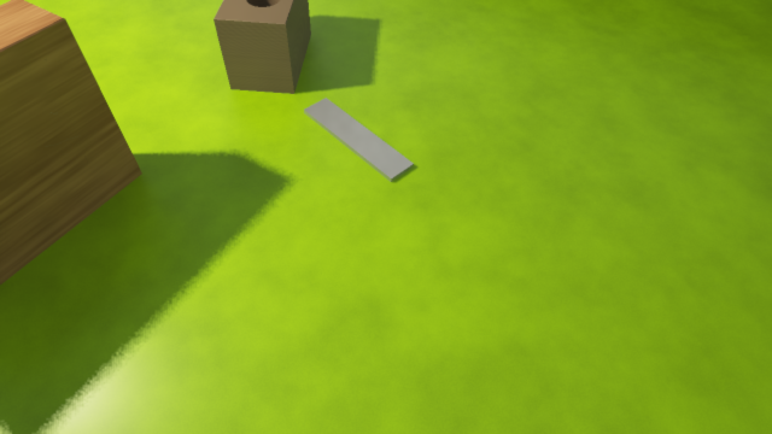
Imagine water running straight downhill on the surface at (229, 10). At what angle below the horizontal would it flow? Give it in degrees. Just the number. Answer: 0
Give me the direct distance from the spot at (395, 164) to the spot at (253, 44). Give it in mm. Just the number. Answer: 156
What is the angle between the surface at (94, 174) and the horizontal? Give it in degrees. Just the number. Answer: 90
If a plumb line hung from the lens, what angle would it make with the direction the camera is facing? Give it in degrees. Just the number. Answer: 39
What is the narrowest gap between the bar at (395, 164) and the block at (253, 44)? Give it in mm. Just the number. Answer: 27
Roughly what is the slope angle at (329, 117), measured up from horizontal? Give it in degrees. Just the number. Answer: 0
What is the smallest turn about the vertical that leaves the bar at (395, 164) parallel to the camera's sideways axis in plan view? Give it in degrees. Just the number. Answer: 46
